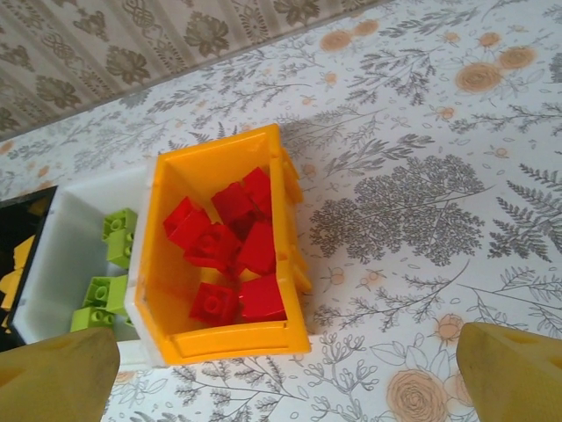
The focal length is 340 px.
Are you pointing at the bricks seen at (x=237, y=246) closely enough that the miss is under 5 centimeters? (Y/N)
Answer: N
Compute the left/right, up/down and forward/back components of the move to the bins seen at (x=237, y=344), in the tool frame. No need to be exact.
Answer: left 3 centimeters, down 13 centimeters, forward 12 centimeters
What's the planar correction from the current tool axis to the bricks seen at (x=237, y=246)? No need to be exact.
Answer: left 4 centimeters, down 8 centimeters
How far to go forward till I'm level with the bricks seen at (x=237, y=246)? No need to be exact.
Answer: 19 centimeters
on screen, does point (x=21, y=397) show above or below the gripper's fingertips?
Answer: below
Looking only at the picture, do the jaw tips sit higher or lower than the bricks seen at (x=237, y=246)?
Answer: lower
